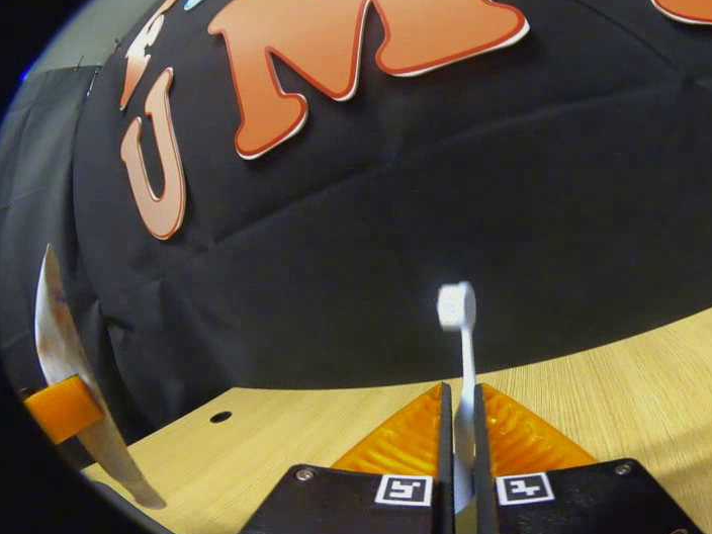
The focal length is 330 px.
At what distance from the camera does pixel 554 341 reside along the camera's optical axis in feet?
1.07

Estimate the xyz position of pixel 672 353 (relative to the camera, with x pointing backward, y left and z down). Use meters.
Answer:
(-0.215, -0.328, 0.120)

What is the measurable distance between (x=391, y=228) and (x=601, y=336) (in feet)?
0.96

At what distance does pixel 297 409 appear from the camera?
50.3 cm

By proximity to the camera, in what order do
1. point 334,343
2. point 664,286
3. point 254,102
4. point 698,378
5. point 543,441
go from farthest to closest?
point 334,343 → point 254,102 → point 664,286 → point 698,378 → point 543,441

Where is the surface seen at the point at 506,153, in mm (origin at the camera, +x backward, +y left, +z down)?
(-263, -135, -122)

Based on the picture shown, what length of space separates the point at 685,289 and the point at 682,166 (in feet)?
0.55

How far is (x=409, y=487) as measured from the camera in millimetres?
64

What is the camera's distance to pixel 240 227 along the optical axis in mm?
448

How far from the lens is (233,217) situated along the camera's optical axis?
0.45m

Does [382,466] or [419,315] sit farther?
[419,315]

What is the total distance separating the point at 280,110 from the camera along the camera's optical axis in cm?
34.3

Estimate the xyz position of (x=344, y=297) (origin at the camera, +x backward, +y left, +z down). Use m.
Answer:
(-0.420, 0.016, 0.045)

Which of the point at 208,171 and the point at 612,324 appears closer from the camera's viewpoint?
the point at 612,324

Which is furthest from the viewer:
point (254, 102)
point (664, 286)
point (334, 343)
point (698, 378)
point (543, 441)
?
point (334, 343)

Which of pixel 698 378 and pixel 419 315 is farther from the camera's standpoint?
pixel 419 315

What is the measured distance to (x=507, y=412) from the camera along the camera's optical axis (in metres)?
0.11

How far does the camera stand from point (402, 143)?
0.30 metres

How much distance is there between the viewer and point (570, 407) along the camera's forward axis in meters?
0.24

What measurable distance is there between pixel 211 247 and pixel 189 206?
86mm

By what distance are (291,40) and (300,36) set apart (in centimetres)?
1.4

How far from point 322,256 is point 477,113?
257 mm

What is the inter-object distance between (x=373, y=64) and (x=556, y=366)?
44.6 centimetres
